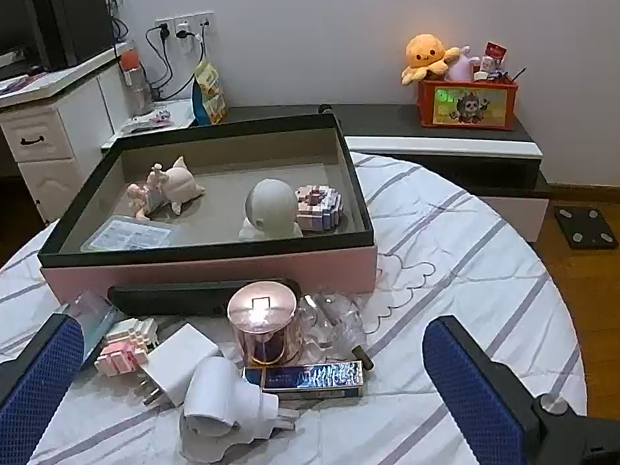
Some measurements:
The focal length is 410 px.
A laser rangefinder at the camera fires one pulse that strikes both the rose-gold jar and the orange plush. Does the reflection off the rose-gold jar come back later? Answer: No.
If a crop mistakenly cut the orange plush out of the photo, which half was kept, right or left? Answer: Left.
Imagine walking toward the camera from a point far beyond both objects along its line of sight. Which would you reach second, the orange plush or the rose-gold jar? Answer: The rose-gold jar.
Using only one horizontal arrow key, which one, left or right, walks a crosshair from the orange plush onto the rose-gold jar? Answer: Left.
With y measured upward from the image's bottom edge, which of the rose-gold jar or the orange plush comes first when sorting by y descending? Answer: The orange plush.
